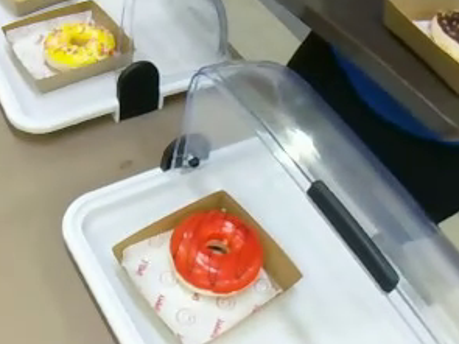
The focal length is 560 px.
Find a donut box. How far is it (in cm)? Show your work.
Pixel: (198, 318)
Opposite edges: (148, 304), (261, 228)
Size in pixels = √((261 - 148)² + (304 - 228)²) = 136 px
Actual size ≈ 13.6 cm
Distance = focal length × actual size / size in pixels = 560 × 13.6 / 136 = 56.0 cm
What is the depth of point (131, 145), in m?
0.65
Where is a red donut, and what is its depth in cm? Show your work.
Pixel: (215, 248)
Opposite edges: (171, 252), (262, 252)
Size in pixels = 262 - 171 = 91 px
Actual size ≈ 8.8 cm
Distance = focal length × actual size / size in pixels = 560 × 8.8 / 91 = 54.2 cm
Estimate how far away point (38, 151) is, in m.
0.62
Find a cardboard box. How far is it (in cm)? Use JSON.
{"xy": [405, 10], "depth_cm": 50.3}
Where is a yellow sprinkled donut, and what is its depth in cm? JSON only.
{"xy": [80, 44], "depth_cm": 70.1}
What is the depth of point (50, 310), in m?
0.52
